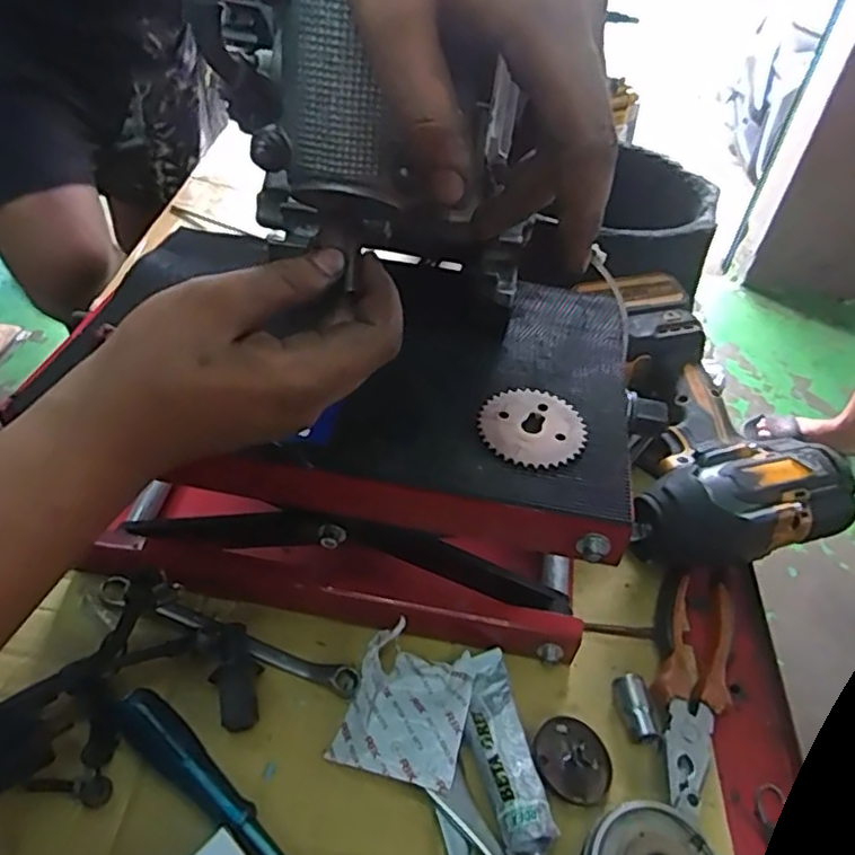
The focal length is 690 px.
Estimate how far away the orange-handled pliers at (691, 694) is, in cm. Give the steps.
Opposite edges: (691, 575), (680, 810)
Actual span across the view: about 15.7 cm
Apparent span = sqrt((691 - 680)^2 + (810 - 575)^2) = 235 px
Distance = focal length * actual span / apparent span = 690 * 15.7 / 235 = 46.1 cm
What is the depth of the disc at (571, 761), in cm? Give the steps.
Opposite edges: (572, 717), (572, 804)
Actual span across the view: about 5.4 cm
Apparent span = 804 - 717 = 87 px
Distance = focal length * actual span / apparent span = 690 * 5.4 / 87 = 42.8 cm
